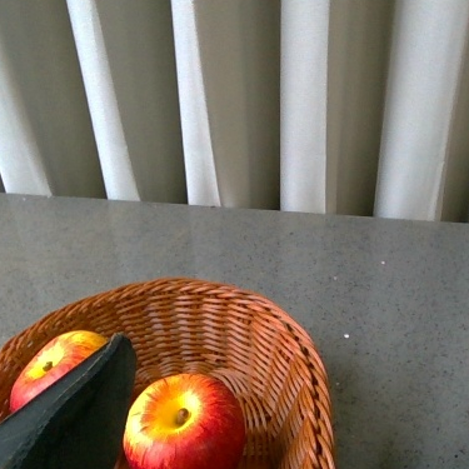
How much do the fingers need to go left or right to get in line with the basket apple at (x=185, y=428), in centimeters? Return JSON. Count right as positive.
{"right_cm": -6.6}
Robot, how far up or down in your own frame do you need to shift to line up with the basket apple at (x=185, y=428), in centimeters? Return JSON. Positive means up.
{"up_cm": -15.9}
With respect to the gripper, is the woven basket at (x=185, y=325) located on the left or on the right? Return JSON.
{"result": "left"}
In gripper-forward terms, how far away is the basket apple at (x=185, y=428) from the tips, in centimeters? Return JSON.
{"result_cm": 11.4}
